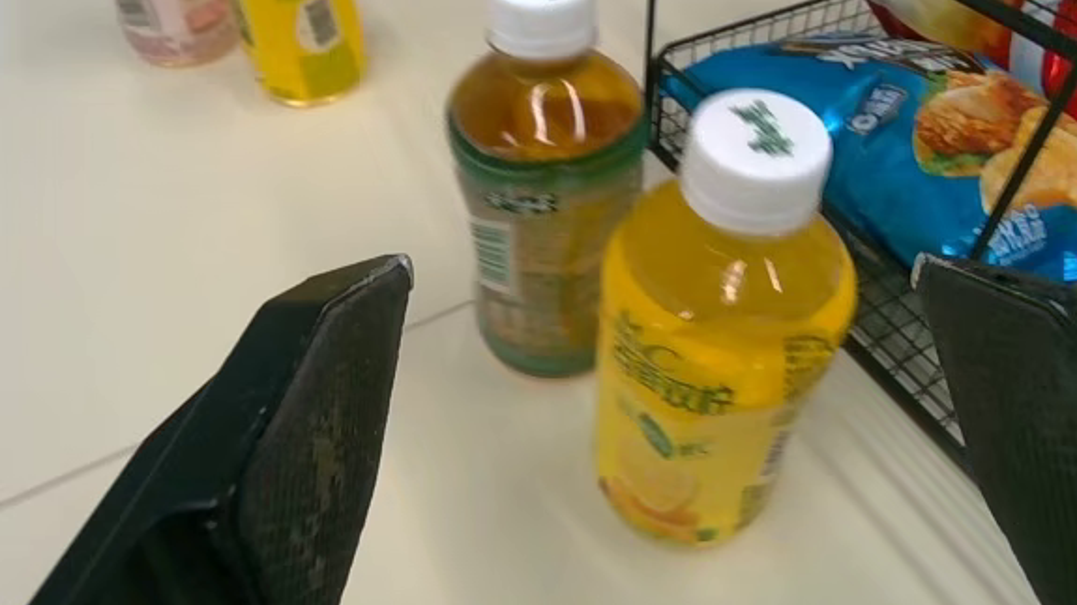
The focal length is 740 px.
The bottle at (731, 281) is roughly 5.8 centimeters across.
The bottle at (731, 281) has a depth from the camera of 16.4 centimeters.
